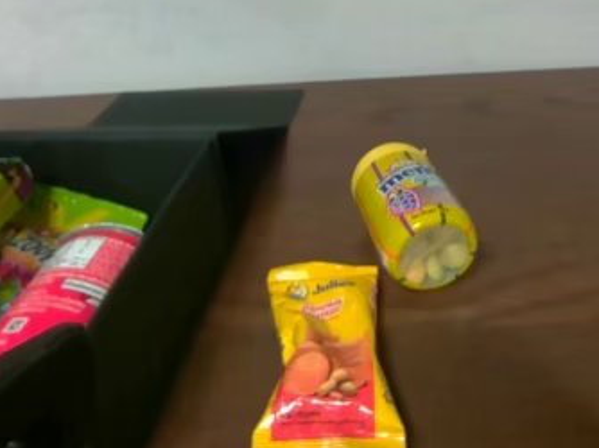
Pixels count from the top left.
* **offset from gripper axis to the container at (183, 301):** Left by 0.100 meters, then down by 0.132 meters.
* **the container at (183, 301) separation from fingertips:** 0.245 meters.
